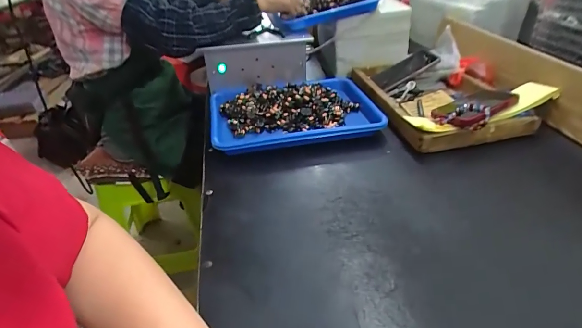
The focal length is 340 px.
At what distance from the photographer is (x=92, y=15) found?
690 mm

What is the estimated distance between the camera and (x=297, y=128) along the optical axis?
66.6cm

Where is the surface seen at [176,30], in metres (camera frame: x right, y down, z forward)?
(-0.235, -0.274, 0.695)

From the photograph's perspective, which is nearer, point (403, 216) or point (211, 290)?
point (211, 290)

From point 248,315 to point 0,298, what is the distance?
0.251m

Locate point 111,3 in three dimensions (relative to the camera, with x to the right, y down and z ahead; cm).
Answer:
(-35.4, -31.6, 66.8)

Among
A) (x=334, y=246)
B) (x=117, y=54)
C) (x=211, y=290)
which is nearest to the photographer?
(x=211, y=290)

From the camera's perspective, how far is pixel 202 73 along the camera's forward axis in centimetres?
213.1

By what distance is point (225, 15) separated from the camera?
2.380 ft

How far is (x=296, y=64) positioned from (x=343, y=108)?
0.511 ft

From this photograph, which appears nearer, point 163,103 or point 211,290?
point 211,290

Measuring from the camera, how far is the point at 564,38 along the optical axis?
784 mm

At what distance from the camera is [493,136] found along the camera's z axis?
61.5 centimetres

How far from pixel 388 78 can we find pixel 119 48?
0.664m

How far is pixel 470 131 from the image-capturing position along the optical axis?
597 millimetres

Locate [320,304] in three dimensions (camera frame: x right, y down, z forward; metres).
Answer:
(0.032, 0.156, 0.377)

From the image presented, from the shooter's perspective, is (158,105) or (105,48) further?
(158,105)

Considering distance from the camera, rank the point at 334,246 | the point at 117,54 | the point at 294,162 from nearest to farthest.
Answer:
the point at 334,246, the point at 294,162, the point at 117,54

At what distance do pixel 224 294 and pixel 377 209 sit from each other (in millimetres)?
245

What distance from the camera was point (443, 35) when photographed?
3.163ft

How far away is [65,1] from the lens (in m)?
0.696

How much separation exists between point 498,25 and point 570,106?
1.539 ft

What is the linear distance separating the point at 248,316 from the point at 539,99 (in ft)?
2.095
